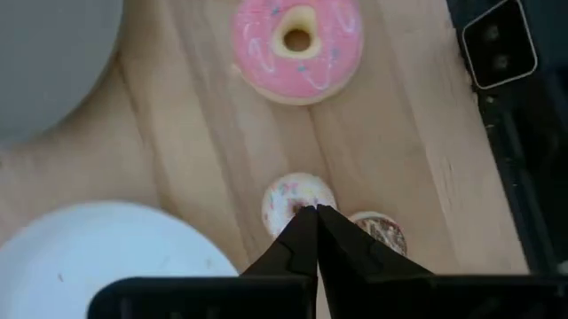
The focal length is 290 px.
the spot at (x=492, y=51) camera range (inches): 6.7
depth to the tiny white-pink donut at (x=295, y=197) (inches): 7.2
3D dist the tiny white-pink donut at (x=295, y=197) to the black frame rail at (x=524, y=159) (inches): 6.2
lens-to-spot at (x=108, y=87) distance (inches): 7.8
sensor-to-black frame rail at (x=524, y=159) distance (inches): 7.6
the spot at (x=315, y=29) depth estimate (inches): 6.7
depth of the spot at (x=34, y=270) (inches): 7.6
